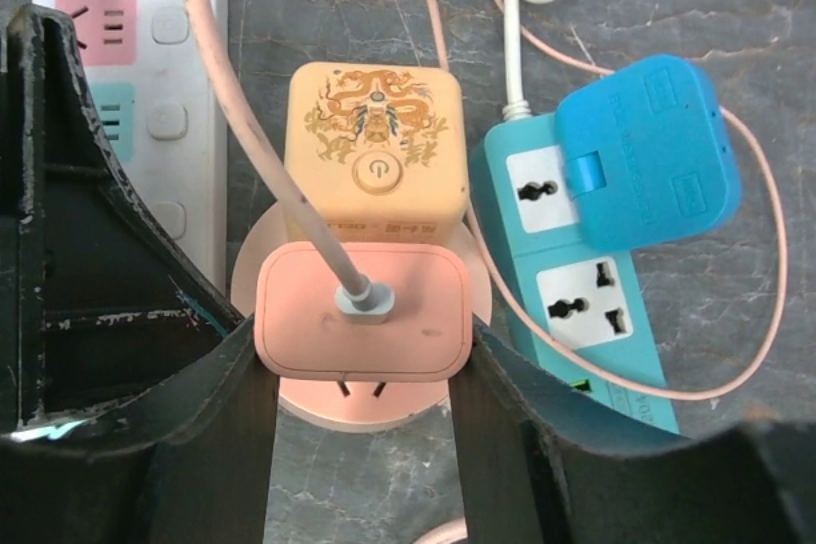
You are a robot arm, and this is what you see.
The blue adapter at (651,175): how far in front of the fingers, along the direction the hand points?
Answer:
2.7 inches
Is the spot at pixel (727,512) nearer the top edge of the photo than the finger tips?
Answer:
no
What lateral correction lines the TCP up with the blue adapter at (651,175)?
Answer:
4.0 inches to the right
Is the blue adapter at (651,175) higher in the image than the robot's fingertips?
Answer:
yes
